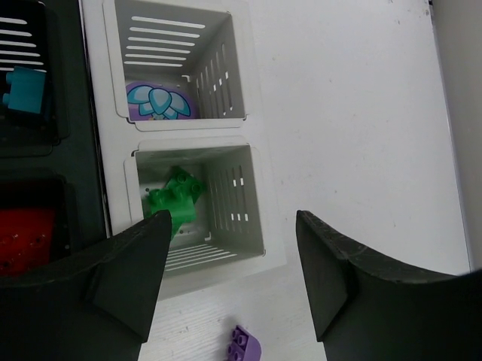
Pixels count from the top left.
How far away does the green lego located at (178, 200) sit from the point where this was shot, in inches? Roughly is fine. roughly 10 in
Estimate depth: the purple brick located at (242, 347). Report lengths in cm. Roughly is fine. roughly 30 cm
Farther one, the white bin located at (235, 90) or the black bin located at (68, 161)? the white bin
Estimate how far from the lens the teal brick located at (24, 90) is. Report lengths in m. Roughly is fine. roughly 0.21 m
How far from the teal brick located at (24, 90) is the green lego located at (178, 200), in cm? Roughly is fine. roughly 14 cm
